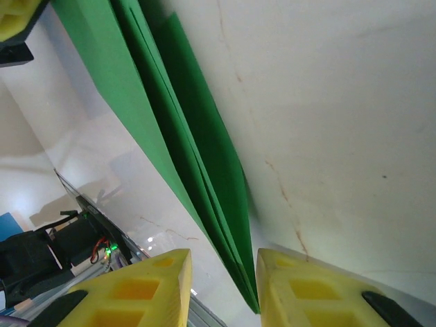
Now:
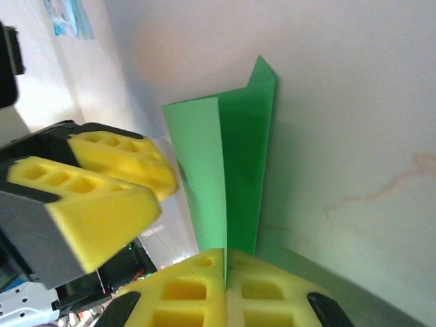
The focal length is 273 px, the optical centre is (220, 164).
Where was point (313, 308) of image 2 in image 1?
on the gripper
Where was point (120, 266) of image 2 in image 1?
[76, 237]
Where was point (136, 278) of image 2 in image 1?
[99, 249]
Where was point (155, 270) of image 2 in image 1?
[116, 230]
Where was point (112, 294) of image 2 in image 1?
[72, 270]
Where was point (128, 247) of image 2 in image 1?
[83, 217]
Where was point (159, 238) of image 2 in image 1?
[99, 166]
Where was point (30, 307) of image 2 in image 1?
out of view
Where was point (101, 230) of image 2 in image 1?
out of view
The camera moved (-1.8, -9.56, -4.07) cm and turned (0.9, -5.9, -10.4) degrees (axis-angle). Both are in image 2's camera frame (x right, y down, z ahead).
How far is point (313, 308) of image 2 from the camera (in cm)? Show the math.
Match in image 1: it moves with the camera, so can't triangulate
Depth by eye ≈ 5.8 cm
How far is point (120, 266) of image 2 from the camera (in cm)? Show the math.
Match in image 1: (76, 237)
Lens distortion: small
With the camera's turn undone = (76, 237) rotated by (-0.9, 5.9, 10.4) degrees = (99, 214)
Shift in y = 214 - 266 = -52 px
Pixels from centre = 214 - 164 = 50 px
Depth = (focal length * move down - pixels from centre * move ahead) / shift = (273 * (-9.56) - 50 * (-4.07)) / (-52) = (-2609.88 - (-203.5)) / (-52) = -2406.38 / (-52) = 46.3 cm
